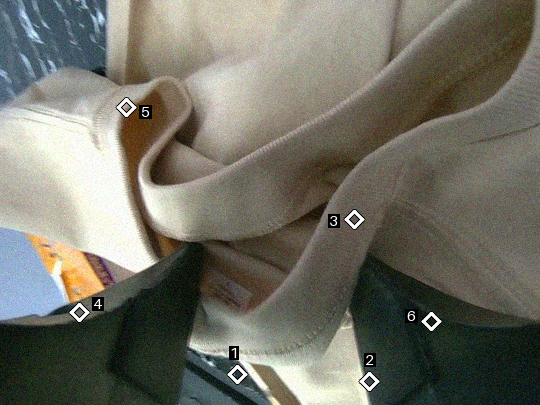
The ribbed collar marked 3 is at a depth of 10 centimetres.
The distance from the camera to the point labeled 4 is 7 centimetres.
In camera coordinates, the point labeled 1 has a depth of 35 centimetres.
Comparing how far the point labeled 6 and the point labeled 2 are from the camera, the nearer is the point labeled 6.
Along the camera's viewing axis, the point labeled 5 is 14 centimetres out.
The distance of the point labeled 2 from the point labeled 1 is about 28 centimetres.
